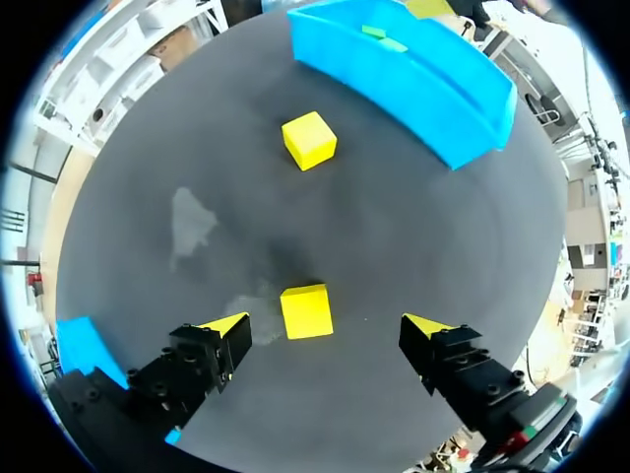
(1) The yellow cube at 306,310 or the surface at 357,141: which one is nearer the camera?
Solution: the yellow cube at 306,310
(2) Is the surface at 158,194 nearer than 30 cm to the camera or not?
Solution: yep
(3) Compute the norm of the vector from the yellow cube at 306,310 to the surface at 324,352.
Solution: 5.8 cm
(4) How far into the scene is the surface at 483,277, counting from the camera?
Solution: 16.8 cm
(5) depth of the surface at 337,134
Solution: 16.8 cm
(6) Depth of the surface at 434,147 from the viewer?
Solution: 16.4 cm
